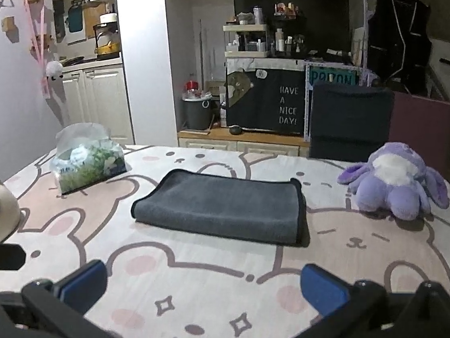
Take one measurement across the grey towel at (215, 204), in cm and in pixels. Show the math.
Physical size ≈ 30.8 cm
Opposite edges: (139, 199), (305, 212)
Size in the image = √((305 - 139)² + (212 - 199)²) = 167 px
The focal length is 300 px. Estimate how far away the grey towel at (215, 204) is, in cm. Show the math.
Distance = focal length · physical size / size in the image = 300 · 30.8 / 167 = 55.3 cm
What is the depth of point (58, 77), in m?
1.193
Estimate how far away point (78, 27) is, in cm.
270.5
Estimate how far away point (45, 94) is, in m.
1.172
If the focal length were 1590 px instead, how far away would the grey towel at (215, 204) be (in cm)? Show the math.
Distance = focal length · physical size / size in the image = 1590 · 30.8 / 167 = 293.2 cm
